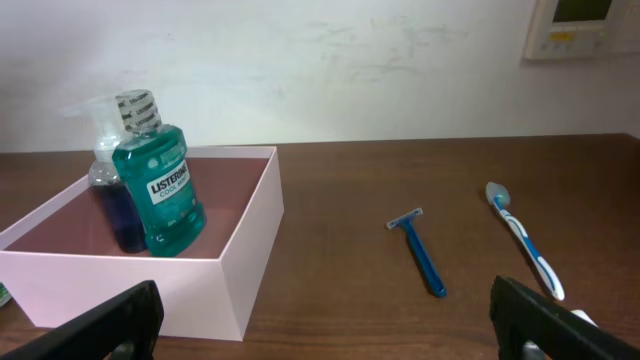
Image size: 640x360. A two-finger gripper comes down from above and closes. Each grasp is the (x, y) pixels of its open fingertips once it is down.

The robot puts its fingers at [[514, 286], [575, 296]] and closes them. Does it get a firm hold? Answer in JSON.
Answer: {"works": false, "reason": "off_balance"}

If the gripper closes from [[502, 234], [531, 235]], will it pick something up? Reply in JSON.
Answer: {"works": true}

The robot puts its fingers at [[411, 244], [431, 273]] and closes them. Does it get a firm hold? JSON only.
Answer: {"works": false, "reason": "too_narrow"}

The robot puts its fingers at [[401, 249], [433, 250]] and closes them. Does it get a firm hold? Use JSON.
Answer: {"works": true}

